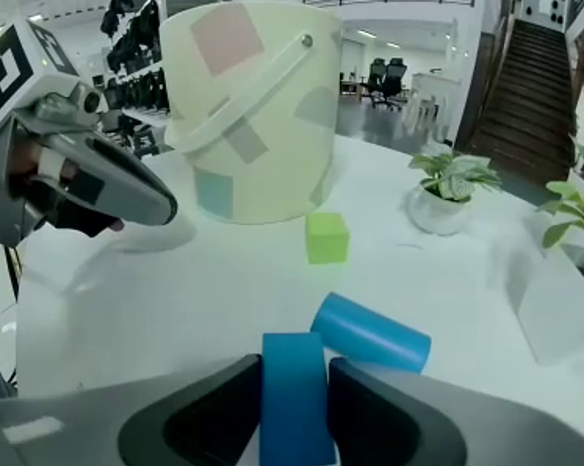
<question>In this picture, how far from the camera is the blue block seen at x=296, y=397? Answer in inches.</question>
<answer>Approx. 3.7 inches.</answer>
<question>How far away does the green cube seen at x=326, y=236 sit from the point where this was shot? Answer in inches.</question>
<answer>Approx. 6.7 inches.</answer>
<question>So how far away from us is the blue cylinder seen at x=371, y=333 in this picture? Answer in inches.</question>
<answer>Approx. 4.3 inches.</answer>
